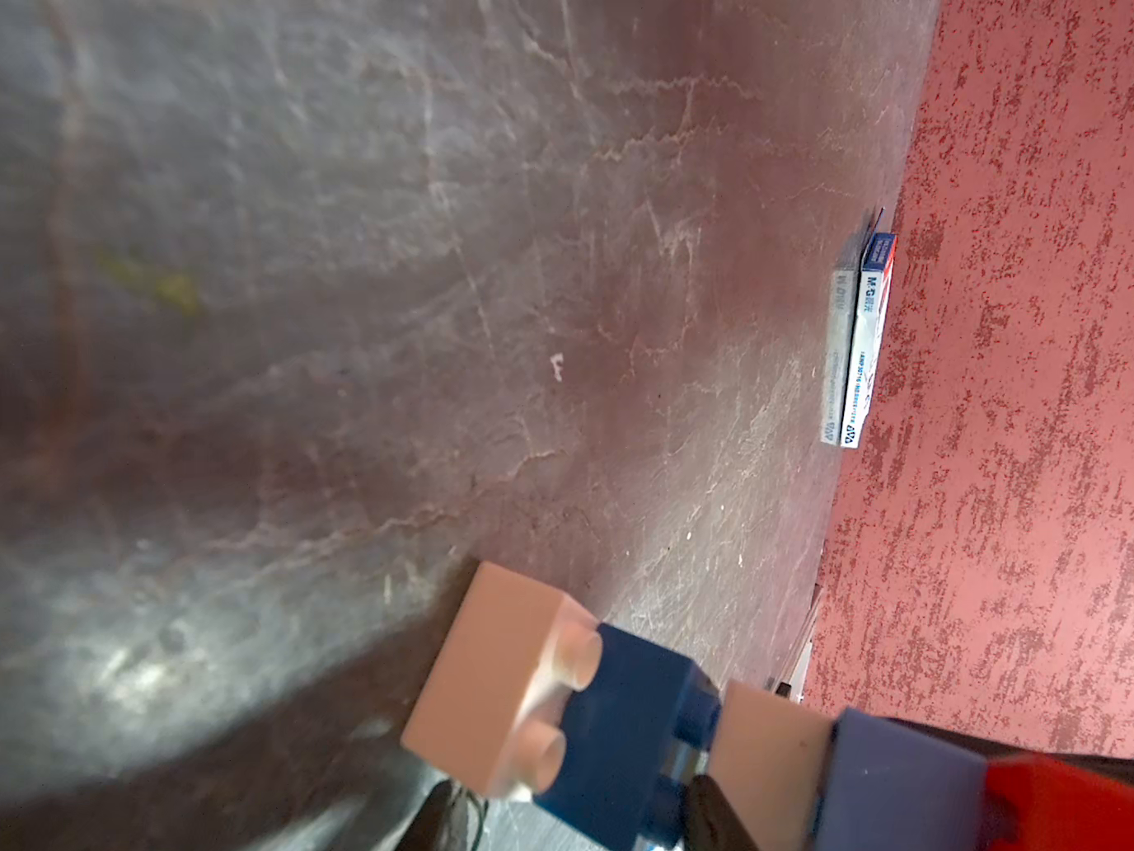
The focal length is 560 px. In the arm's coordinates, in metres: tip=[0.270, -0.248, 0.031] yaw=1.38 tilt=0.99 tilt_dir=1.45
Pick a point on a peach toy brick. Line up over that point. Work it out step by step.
Peach toy brick: pixel (493, 686)
Where the gripper would land: (572, 807)
Error right in the image ≈ -0.004 m
Error up in the image ≈ 0.022 m
Image right, in the arm's axes = (cos(yaw), sin(yaw)) = (cos(1.38), sin(1.38)) = (0.190, 0.982)
Image up, in the arm's axes = (-sin(yaw), cos(yaw)) = (-0.982, 0.190)
Move = error right × image right + error up × image up = -0.004 × (0.190, 0.982) + 0.022 × (-0.982, 0.190) = (-0.022, 0.000) m
New position = tip + move = (0.270, -0.248) + (-0.022, 0.000) = (0.248, -0.248) m
Length of the move = √((-0.022)² + 0.000²) = 0.022 m
Lined up already (within 0.02 m)? 0.022 ≥ 0.02, so no
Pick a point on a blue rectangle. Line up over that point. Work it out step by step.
Blue rectangle: pixel (892, 847)
Where the gripper would land: (572, 807)
Error right in the image ≈ 0.014 m
Error up in the image ≈ 0.009 m, after correcting for the viewing angle (in raw pixels, the point is below the landing spot)
Image right, in the arm's axes = (cos(yaw), sin(yaw)) = (cos(1.38), sin(1.38)) = (0.190, 0.982)
Image up, in the arm's axes = (-sin(yaw), cos(yaw)) = (-0.982, 0.190)
Move = error right × image right + error up × image up = 0.014 × (0.190, 0.982) + 0.009 × (-0.982, 0.190) = (-0.006, 0.015) m
New position = tip + move = (0.270, -0.248) + (-0.006, 0.015) = (0.264, -0.233) m
Length of the move = √((-0.006)² + 0.015²) = 0.016 m
Lined up already (within 0.02 m)? 0.016 < 0.02, so yes
